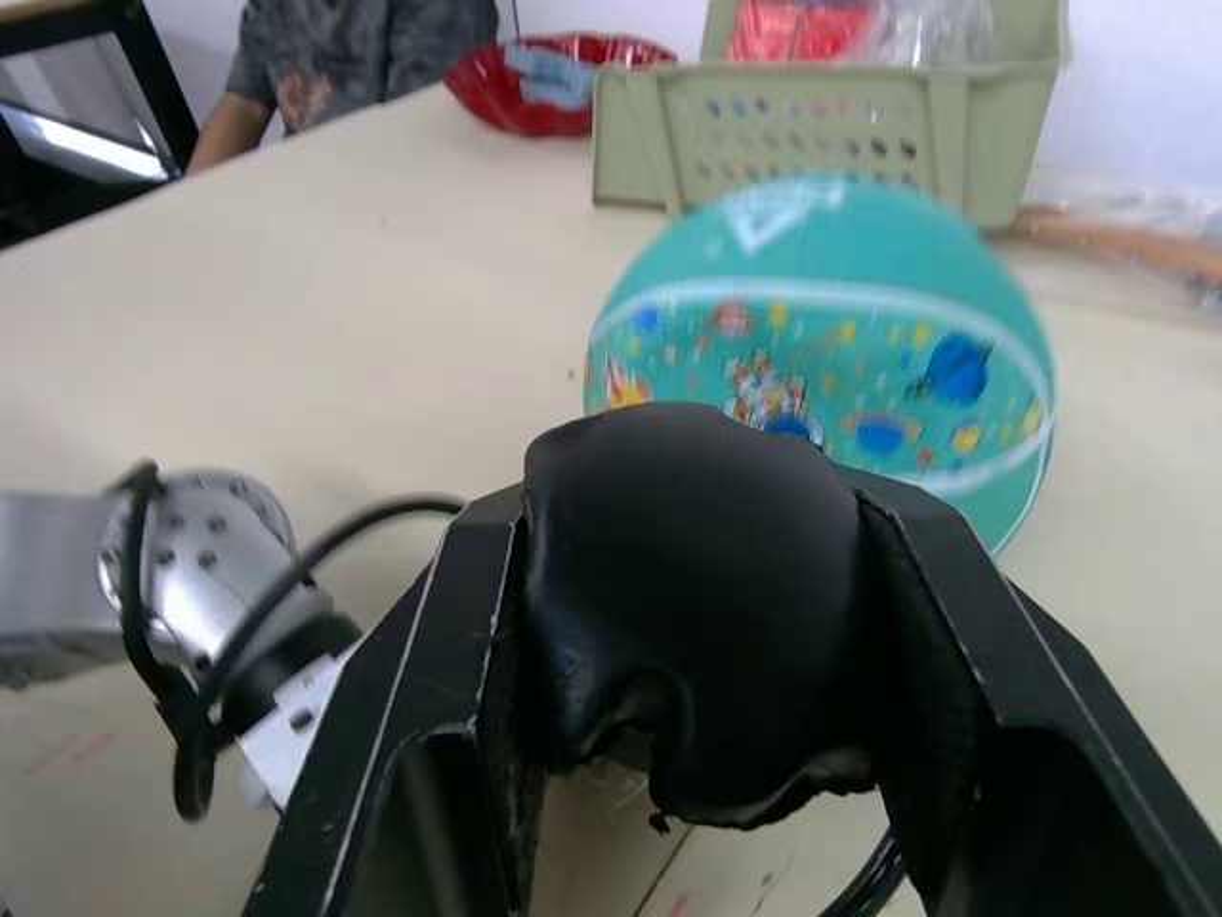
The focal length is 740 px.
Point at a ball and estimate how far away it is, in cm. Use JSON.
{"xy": [833, 310], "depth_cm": 21.5}
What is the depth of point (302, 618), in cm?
24.0
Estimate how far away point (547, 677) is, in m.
0.064
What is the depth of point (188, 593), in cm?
23.1
